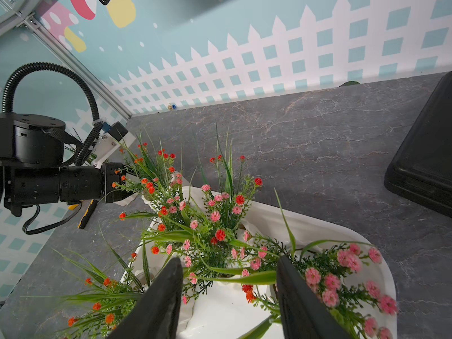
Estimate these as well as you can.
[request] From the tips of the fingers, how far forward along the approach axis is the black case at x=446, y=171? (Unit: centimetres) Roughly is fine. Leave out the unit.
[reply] 13
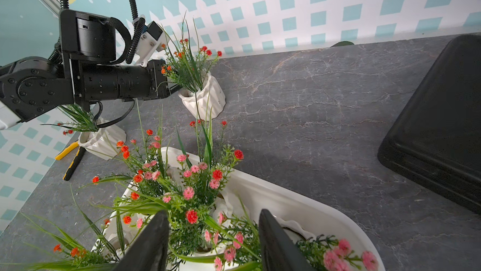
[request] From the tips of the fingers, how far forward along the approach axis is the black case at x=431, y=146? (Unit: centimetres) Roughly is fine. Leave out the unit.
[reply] 10
